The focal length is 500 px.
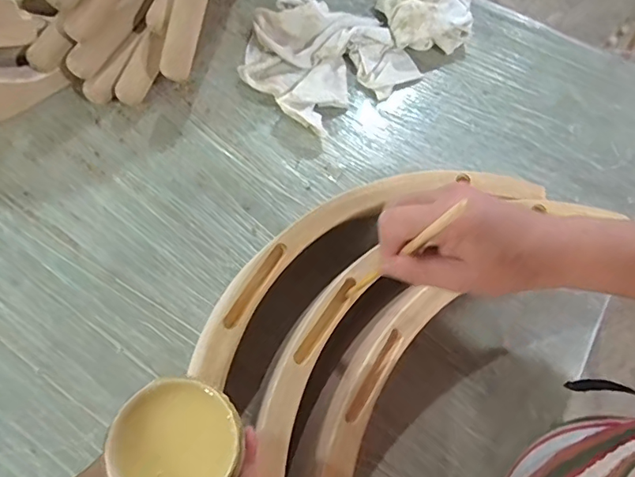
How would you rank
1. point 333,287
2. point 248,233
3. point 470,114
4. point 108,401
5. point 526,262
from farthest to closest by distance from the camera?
1. point 470,114
2. point 248,233
3. point 108,401
4. point 333,287
5. point 526,262

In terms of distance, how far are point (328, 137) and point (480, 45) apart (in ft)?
0.825

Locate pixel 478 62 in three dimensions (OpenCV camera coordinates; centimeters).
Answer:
(21.0, -22.9, 65.3)

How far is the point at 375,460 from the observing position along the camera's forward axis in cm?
46.3

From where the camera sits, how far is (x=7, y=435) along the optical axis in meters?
0.470

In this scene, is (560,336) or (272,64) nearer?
(560,336)

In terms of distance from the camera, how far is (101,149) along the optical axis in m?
0.596

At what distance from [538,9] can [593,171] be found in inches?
62.48

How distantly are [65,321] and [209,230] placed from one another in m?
0.172

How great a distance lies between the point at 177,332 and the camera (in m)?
0.511

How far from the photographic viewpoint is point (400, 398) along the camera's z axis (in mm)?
485

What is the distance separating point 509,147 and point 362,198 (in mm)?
235

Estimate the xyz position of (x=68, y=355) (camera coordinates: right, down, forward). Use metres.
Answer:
(-0.247, 0.117, 0.500)

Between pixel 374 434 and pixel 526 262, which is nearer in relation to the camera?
pixel 526 262

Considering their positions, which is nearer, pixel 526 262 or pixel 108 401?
pixel 526 262

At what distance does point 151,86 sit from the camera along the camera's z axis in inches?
24.37

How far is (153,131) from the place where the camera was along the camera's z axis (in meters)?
0.605

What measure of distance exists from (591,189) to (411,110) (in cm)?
23.2

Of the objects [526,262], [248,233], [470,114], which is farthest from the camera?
[470,114]

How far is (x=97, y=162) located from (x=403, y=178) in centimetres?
35.5

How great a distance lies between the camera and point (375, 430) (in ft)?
1.547

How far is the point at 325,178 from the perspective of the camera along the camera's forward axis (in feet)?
1.905

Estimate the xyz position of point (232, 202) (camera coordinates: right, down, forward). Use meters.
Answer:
(-0.096, -0.040, 0.568)
